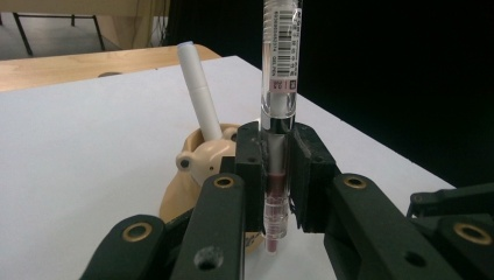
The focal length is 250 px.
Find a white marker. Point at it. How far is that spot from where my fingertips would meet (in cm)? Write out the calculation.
Where the fingertips would meet: at (269, 144), depth ≈ 11.2 cm
White marker: at (191, 65), depth ≈ 15.3 cm
Forward = object depth - fingertip depth = 15.3 - 11.2 = 4.1 cm
Right of the fingertips ≈ -4.3 cm
Down from the fingertips ≈ -4.7 cm
Total distance = sqrt(forward^2 + right^2 + down^2) = sqrt(4.1^2 + (-4.3)^2 + (-4.7)^2) = 7.6 cm
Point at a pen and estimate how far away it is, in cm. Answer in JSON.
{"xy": [282, 90], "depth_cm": 8.6}
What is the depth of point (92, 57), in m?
0.382
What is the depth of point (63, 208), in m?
0.180
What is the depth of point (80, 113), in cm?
25.7
